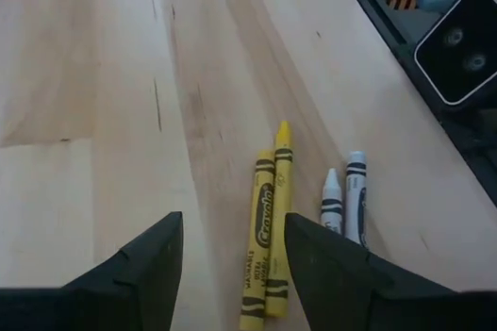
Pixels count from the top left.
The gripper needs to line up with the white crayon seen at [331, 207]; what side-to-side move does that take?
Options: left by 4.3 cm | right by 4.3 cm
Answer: right by 4.3 cm
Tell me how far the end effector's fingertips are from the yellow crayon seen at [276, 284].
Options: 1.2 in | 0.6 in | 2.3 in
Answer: 1.2 in
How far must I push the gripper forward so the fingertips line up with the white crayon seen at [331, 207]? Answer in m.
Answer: 0.022 m
